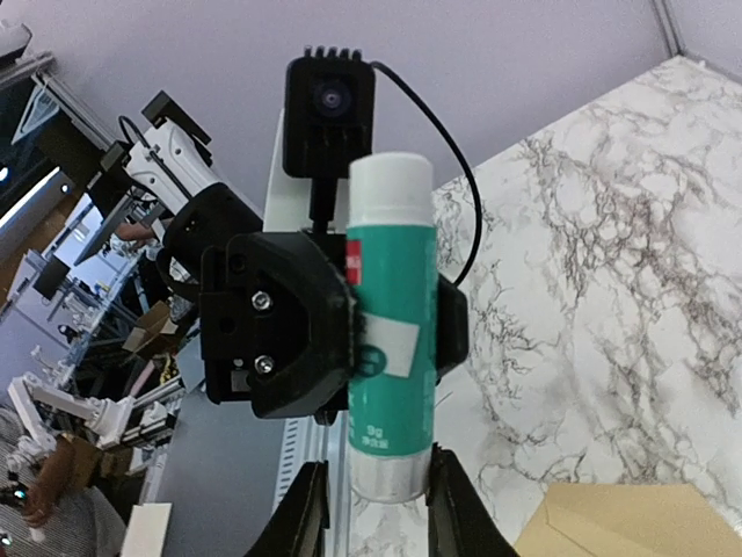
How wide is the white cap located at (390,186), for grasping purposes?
0.017 metres.
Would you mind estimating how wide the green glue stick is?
0.015 metres.
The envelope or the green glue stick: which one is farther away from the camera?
The envelope.
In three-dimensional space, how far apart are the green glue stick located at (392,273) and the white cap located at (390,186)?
0.017 metres.
